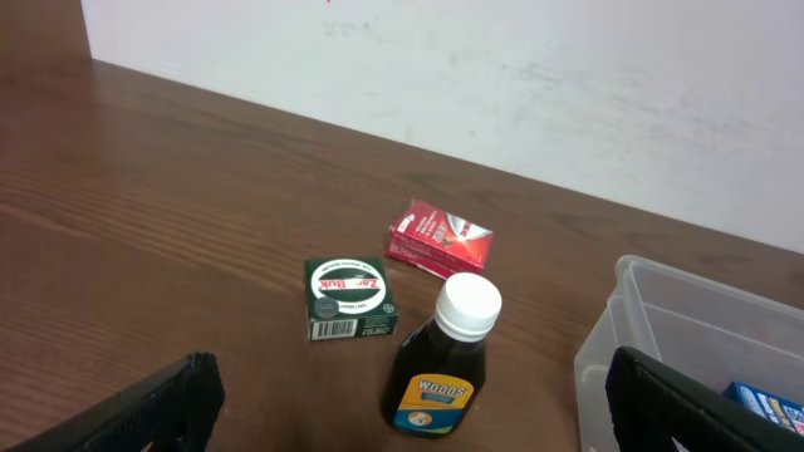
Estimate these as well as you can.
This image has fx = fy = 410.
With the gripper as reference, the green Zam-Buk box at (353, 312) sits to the left.
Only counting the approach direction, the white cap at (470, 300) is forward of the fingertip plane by 8.9 centimetres.
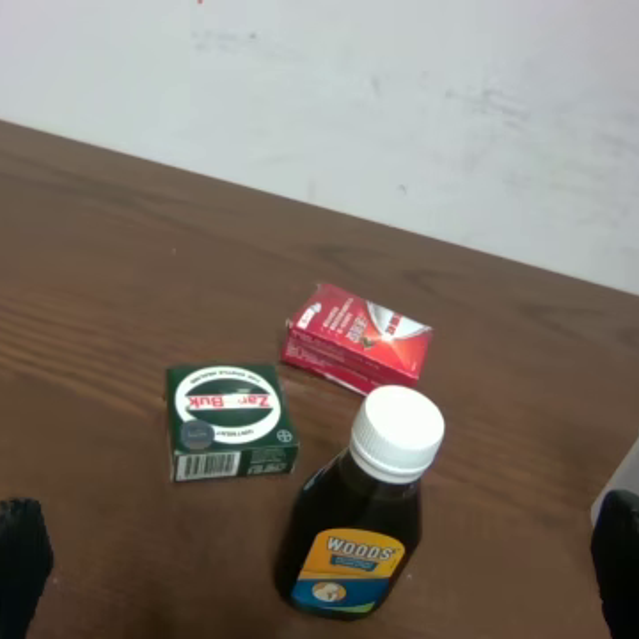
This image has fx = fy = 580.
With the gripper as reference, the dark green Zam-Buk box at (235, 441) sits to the left.
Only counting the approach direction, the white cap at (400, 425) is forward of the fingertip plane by 8.9 centimetres.
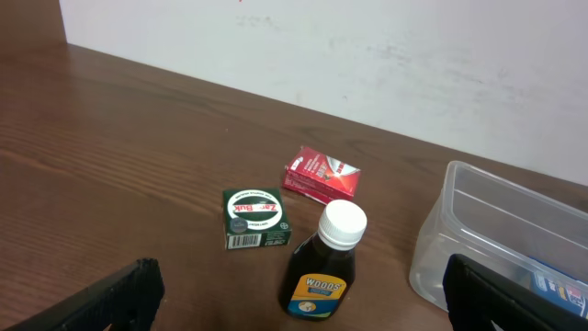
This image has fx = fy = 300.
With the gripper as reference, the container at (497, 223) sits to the right.
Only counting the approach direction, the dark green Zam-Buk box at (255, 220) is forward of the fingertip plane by 16.9 centimetres.
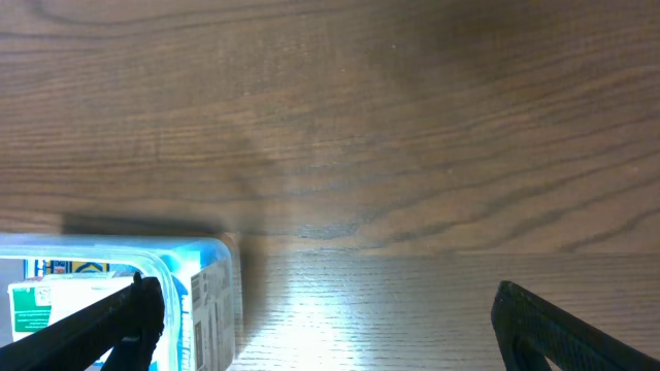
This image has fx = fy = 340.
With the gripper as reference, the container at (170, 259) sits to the left.
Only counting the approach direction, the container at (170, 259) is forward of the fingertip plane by 10.7 centimetres.
